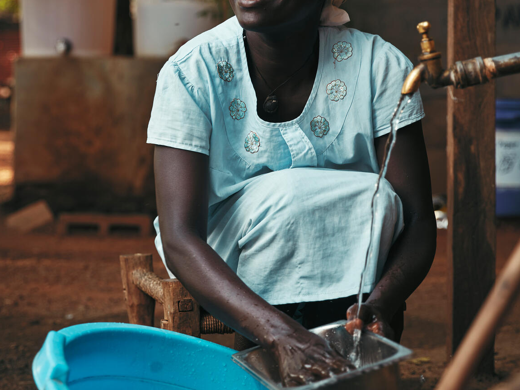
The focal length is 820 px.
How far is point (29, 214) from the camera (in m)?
5.352
